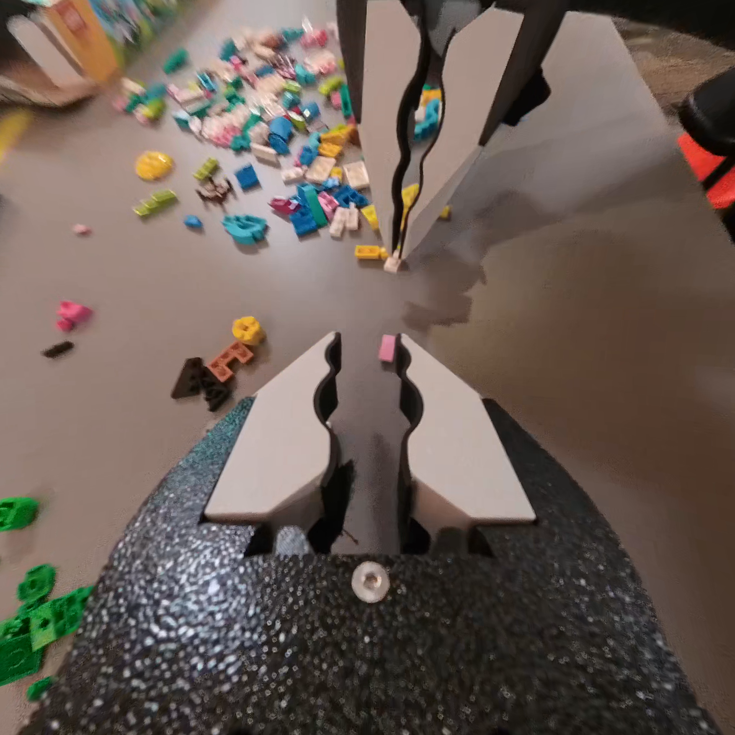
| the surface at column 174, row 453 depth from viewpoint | 172 millimetres |
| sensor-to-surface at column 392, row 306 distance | 196 millimetres |
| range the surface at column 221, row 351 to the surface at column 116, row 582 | 157 millimetres |
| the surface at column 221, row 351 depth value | 194 millimetres |
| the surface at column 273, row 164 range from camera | 257 millimetres |
